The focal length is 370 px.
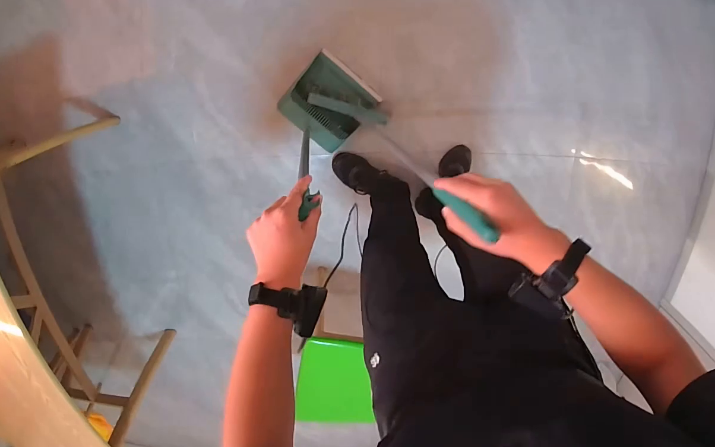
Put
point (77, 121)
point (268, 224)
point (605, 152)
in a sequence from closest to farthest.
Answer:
point (268, 224)
point (77, 121)
point (605, 152)

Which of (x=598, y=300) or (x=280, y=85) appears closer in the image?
(x=598, y=300)

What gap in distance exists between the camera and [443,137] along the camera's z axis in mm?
1218

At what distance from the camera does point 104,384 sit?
160.2 centimetres

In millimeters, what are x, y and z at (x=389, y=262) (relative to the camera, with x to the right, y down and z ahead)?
(65, 81, 746)

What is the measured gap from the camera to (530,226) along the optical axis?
1.242ft

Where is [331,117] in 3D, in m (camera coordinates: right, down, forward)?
(-0.078, -0.310, 1.041)

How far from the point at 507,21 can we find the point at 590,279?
1.056m

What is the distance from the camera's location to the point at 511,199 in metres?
0.389

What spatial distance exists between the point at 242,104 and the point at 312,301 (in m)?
0.879

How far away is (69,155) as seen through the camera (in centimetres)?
104.9

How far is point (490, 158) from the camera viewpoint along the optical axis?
1.268 metres

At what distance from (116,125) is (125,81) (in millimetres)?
162

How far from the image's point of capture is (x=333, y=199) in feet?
3.985

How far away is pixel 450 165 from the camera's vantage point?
4.002 ft

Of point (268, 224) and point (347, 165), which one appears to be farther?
point (347, 165)

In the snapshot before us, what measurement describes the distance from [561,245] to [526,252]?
49mm

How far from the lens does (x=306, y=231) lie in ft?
1.547

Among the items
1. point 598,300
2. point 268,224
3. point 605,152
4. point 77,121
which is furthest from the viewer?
point 605,152

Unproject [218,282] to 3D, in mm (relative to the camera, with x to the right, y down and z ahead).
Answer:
(-566, 235, 1395)

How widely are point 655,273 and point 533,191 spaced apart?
1.174m

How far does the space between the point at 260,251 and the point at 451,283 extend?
777 mm

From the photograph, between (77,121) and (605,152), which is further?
(605,152)
